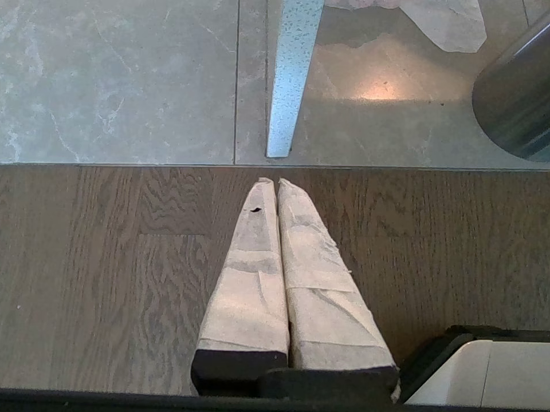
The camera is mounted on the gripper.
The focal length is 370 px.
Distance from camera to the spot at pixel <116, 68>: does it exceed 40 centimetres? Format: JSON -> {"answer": true}
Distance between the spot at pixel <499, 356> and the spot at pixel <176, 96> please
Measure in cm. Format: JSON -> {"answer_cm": 67.5}
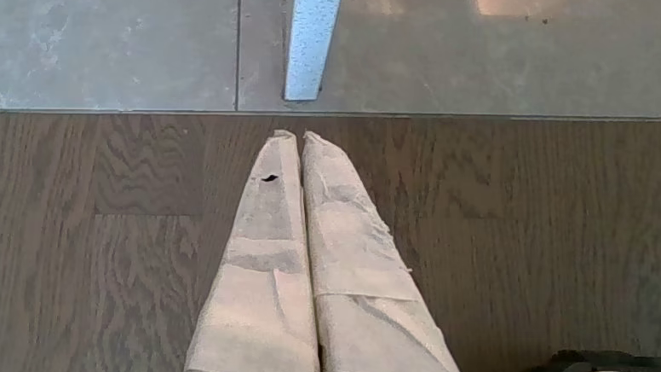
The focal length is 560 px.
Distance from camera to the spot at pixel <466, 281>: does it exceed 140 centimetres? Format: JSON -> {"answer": false}
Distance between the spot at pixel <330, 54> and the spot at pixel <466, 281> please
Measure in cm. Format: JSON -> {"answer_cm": 33.8}
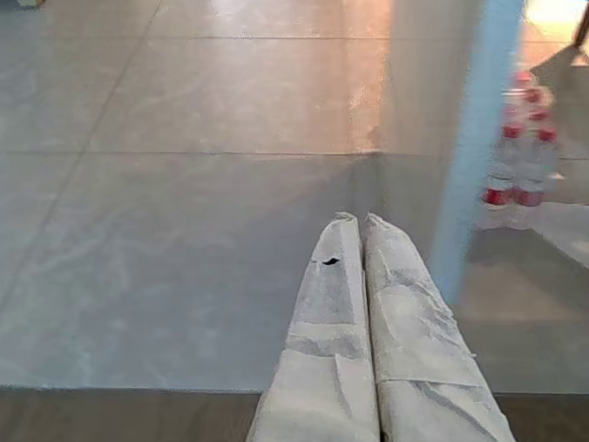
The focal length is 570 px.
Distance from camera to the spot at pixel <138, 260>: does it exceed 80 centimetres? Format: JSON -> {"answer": true}
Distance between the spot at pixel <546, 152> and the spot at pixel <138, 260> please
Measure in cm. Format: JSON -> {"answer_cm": 77.1}
